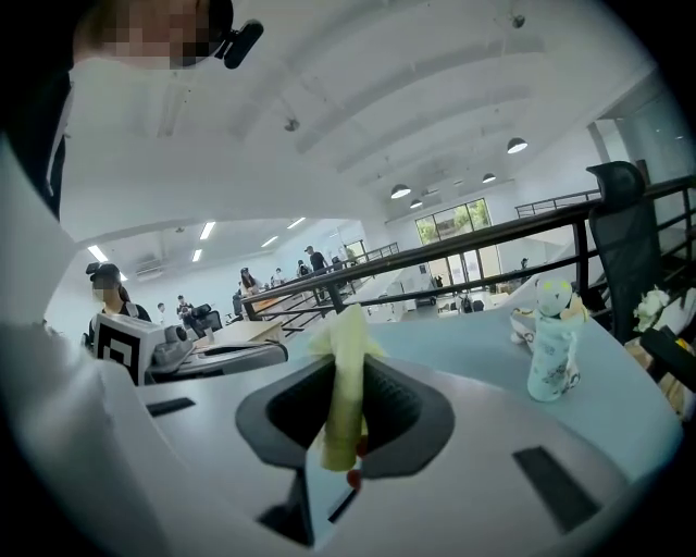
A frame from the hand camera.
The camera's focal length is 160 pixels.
viewer distance to point (351, 153) (m): 3.58
farther-by point (385, 160) vs point (376, 268) (m): 3.25
camera proximity point (260, 182) vs point (463, 214): point (260, 182)
distance camera to point (331, 214) (m): 3.87
3D distance between point (385, 160) and point (260, 182) (m): 3.49
point (376, 268) / point (463, 214) distance (m): 6.46
depth at point (243, 168) (m): 2.12
point (243, 168) to point (331, 214) straight line (m): 2.20
